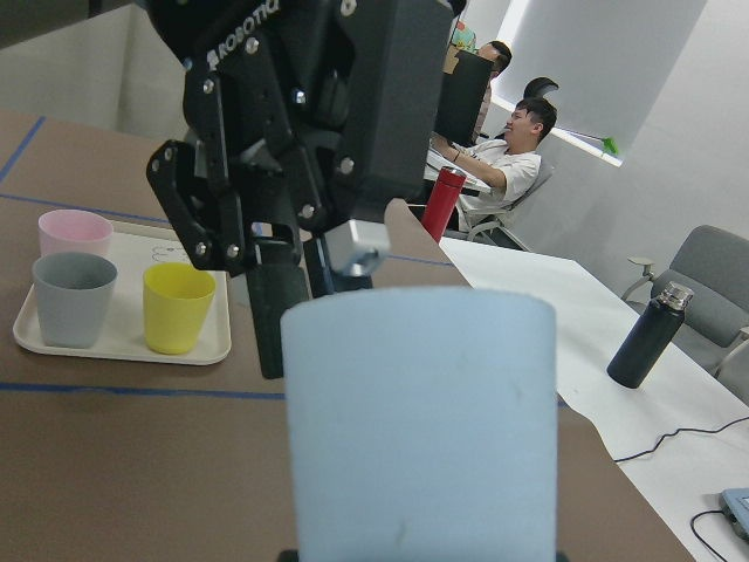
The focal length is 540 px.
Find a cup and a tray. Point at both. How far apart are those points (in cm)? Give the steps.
Cup: at (170, 324), depth ≈ 57.7 cm
Tray: at (138, 246), depth ≈ 78.6 cm
Difference across the image ≈ 15.8 cm
Depth difference = 78.6 − 57.7 = 20.9 cm
Total distance = √(difference across the image² + depth difference²) = √(15.8² + 20.9²) = 26.2 cm
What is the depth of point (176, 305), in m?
0.562
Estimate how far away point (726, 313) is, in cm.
226.3
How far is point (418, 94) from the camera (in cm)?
16.4
